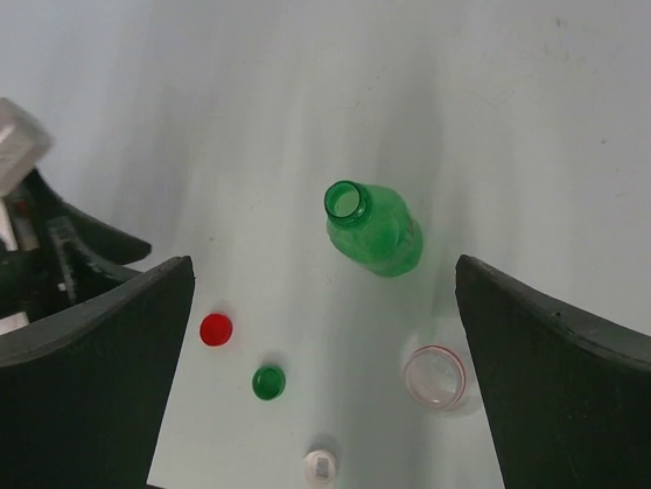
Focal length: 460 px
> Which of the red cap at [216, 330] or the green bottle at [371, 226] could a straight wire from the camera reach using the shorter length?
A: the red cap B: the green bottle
B: the green bottle
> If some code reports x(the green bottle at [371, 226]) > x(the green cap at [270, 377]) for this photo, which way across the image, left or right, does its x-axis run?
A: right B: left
A: right
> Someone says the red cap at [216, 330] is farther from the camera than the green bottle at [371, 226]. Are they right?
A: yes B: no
A: yes
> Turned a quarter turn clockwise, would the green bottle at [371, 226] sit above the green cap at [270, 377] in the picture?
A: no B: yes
A: no
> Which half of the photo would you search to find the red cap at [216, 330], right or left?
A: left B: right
A: left
